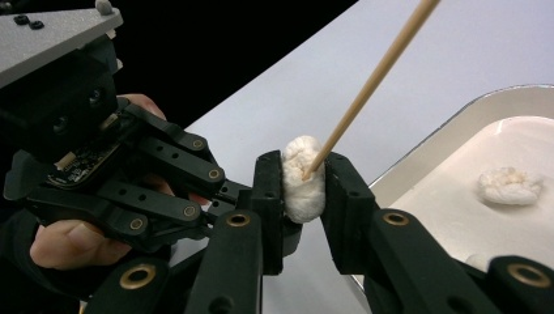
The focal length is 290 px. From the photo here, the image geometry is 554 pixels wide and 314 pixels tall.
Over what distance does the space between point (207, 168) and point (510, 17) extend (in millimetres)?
284

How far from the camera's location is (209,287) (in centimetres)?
4.6

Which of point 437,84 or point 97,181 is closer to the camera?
point 97,181

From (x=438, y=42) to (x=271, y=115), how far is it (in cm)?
18.7

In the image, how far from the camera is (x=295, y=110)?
0.321m

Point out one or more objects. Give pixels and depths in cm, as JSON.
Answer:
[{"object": "marshmallow", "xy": [299, 181], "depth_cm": 8.7}]

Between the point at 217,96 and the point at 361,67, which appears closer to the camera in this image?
the point at 361,67

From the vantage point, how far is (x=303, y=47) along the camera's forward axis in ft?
1.462

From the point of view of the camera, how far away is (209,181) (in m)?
0.133

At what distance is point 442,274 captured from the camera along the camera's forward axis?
0.161ft

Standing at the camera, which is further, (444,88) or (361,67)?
(361,67)

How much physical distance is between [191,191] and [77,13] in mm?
89

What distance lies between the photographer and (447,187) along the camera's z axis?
0.161m

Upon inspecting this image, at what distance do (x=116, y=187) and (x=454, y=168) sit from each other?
18.2 cm

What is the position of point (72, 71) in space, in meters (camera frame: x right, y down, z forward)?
(-0.079, -0.033, 0.110)

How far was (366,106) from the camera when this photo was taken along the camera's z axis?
258mm

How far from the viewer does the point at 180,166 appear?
0.449 feet

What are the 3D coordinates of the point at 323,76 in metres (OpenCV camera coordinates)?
(0.057, -0.097, 0.344)
